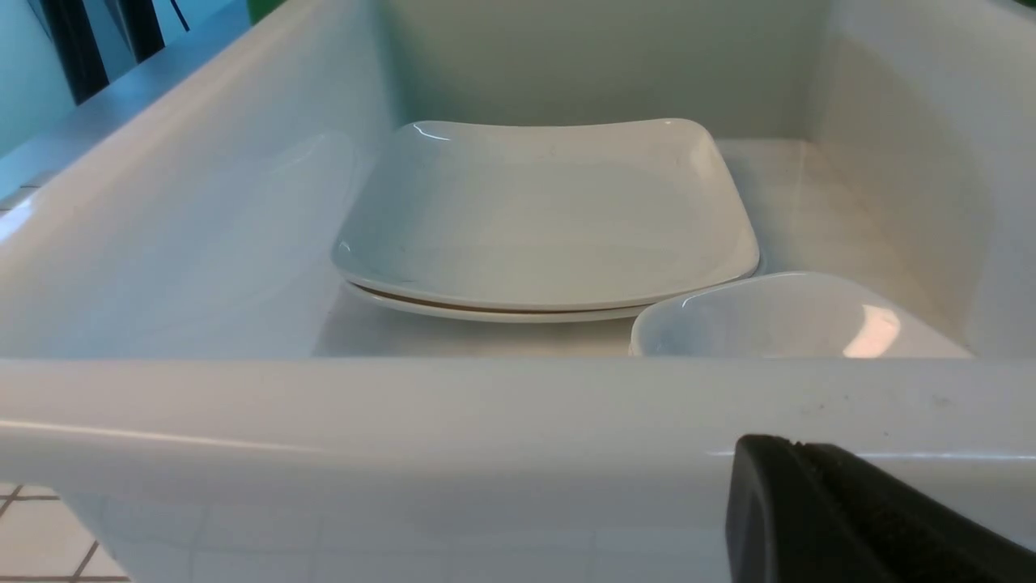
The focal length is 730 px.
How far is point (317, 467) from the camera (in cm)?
12.3
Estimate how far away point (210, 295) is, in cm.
29.0
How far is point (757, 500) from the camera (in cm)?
9.7
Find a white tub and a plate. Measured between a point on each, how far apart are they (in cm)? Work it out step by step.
White tub: pixel (253, 460), depth ≈ 12.4 cm
Plate: pixel (562, 219), depth ≈ 46.9 cm
Difference across the image ≈ 10.7 cm
Depth difference = 46.9 − 12.4 = 34.5 cm
Distance = √(difference across the image² + depth difference²) = √(10.7² + 34.5²) = 36.1 cm
